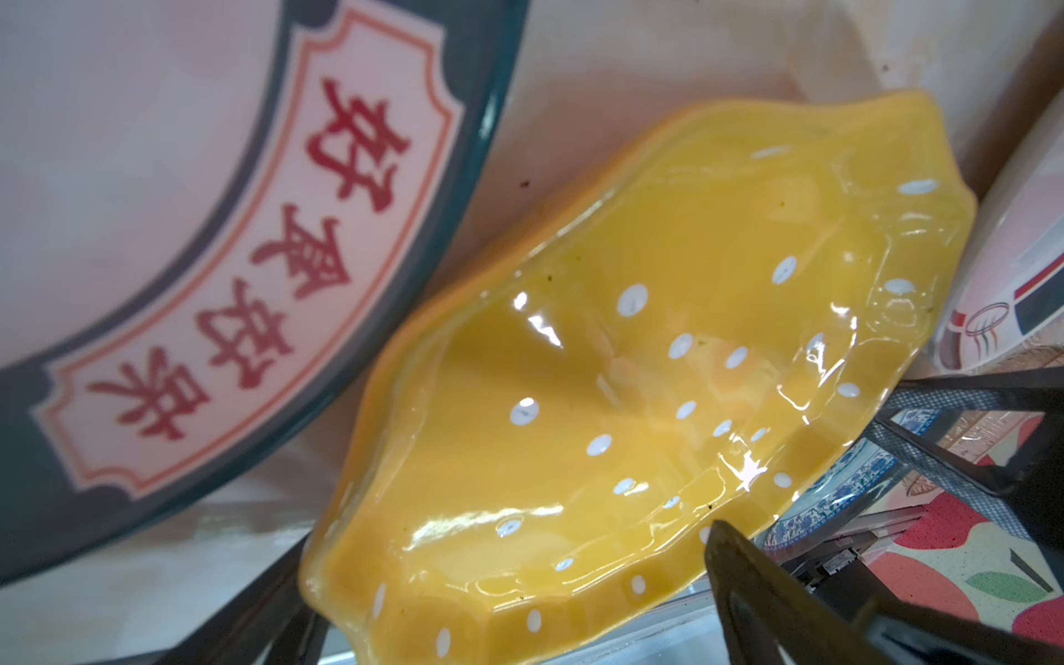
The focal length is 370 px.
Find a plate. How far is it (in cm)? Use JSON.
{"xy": [663, 374], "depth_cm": 10.7}
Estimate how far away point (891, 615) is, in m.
0.086
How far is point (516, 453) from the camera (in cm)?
10.1
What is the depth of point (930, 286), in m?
0.111
